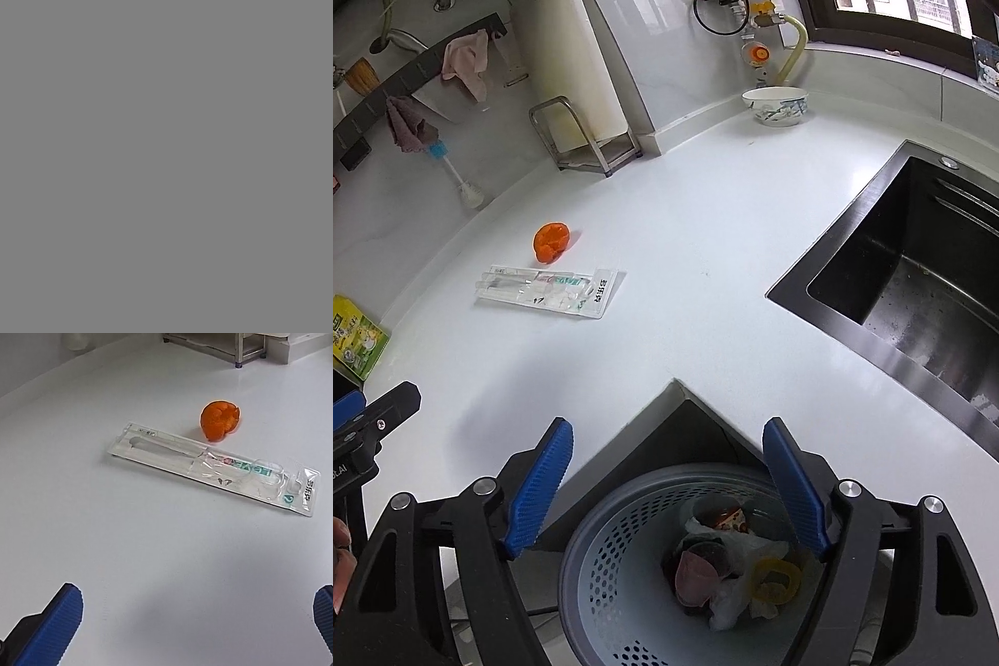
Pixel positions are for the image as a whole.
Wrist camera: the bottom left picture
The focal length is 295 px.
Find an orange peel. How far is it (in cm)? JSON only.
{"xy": [221, 420], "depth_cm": 32.9}
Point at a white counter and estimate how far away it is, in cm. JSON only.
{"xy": [151, 567], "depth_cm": 24.7}
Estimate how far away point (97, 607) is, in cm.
22.6
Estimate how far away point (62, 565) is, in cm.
25.0
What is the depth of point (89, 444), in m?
0.358
